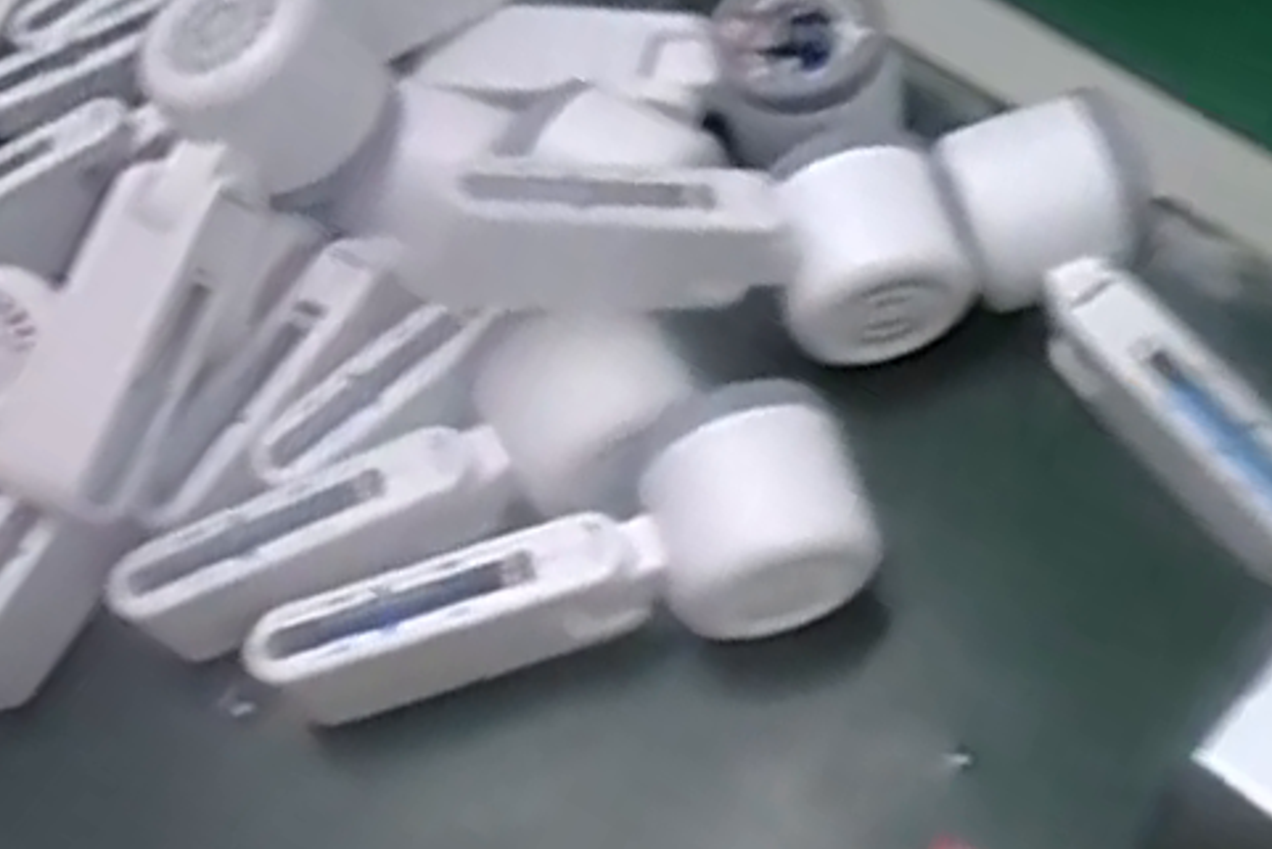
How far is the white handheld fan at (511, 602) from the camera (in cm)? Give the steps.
Edges: (303, 718), (854, 455)
Physical size ~ 17.0 cm
Size in pixels = sqrt((854 - 303)**2 + (718 - 455)**2) = 611 px
Focal length ~ 1580 px
Distance = focal length * physical size / size in pixels = 1580 * 17.0 / 611 = 44.0 cm
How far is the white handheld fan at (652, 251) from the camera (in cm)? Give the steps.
Edges: (402, 270), (973, 255)
Physical size ~ 16.7 cm
Size in pixels = sqrt((973 - 402)**2 + (270 - 255)**2) = 571 px
Distance = focal length * physical size / size in pixels = 1580 * 16.7 / 571 = 46.2 cm
